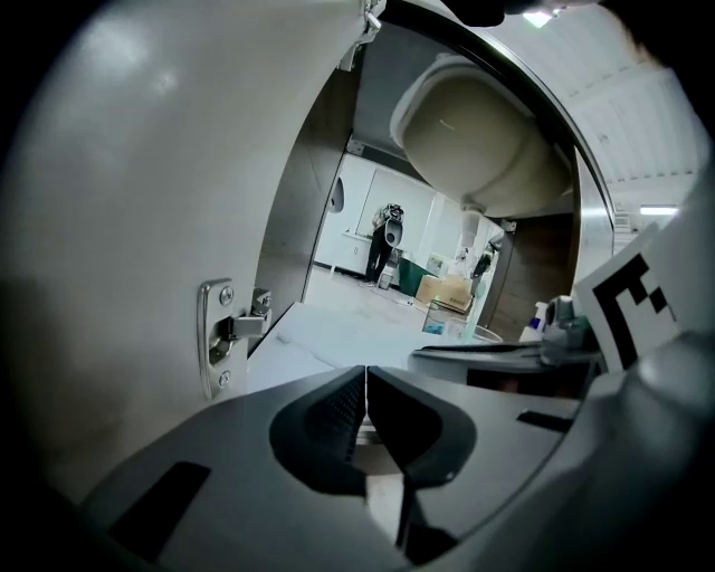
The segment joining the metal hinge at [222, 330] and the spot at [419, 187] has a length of 451.0 cm.
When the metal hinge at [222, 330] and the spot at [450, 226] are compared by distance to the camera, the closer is the metal hinge at [222, 330].
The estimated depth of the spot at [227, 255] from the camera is 6.3 cm.
